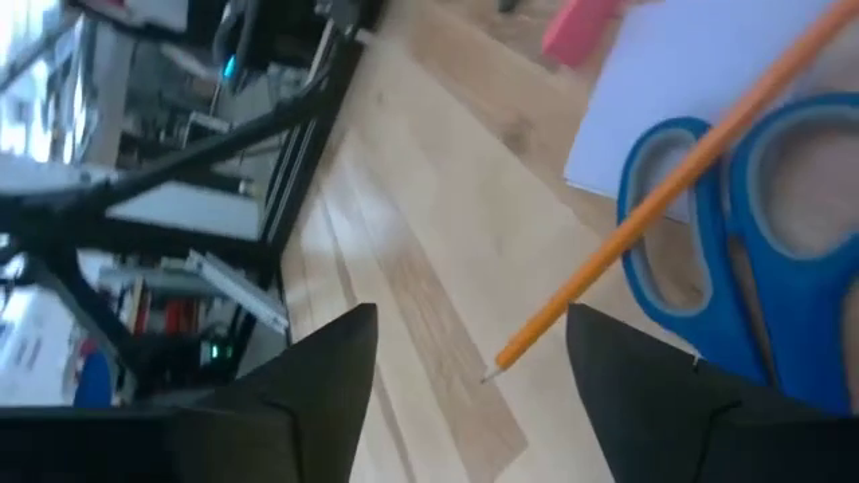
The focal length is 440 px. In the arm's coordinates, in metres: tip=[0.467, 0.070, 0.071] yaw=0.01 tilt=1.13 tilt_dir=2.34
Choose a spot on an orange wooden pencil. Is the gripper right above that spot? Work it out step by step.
Orange wooden pencil: at (619, 239)
Going straight down, the gripper lands at: (655, 343)
Gap right in the picture ≈ 0.007 m (measured parallel to the ground, though from here the point appears left of the landing spot)
Gap up in the picture ≈ 0.032 m
Picture right, in the arm's axes = (cos(yaw), sin(yaw)) = (cos(0.01), sin(0.01)) = (1.000, 0.010)
Picture up, in the arm's axes = (-sin(yaw), cos(yaw)) = (-0.010, 1.000)
Move = gap right * picture right + gap up * picture up = 0.007 * (1.000, 0.010) + 0.032 * (-0.010, 1.000) = (0.007, 0.032) m
New position = tip + move = (0.467, 0.070) + (0.007, 0.032) = (0.474, 0.102) m
Length of the move = sqrt(0.007^2 + 0.032^2) = 0.033 m
Lined up (within 0.02 m)? 0.033 >= 0.02, so no
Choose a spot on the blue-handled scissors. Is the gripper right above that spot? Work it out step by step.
Blue-handled scissors: at (803, 283)
Going straight down, the gripper lands at: (655, 343)
Gap right in the picture ≈ 0.049 m
Gap up in the picture ≈ 0.010 m
Picture right, in the arm's axes = (cos(yaw), sin(yaw)) = (cos(0.01), sin(0.01)) = (1.000, 0.010)
Picture up, in the arm's axes = (-sin(yaw), cos(yaw)) = (-0.010, 1.000)
Move = gap right * picture right + gap up * picture up = 0.049 * (1.000, 0.010) + 0.010 * (-0.010, 1.000) = (0.049, 0.010) m
New position = tip + move = (0.467, 0.070) + (0.049, 0.010) = (0.516, 0.080) m
Length of the move = sqrt(0.049^2 + 0.010^2) = 0.050 m
Lined up (within 0.02 m)? 0.050 >= 0.02, so no
